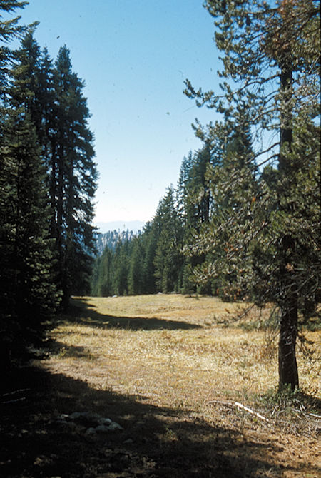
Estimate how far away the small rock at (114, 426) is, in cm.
635.9
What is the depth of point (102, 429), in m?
6.17
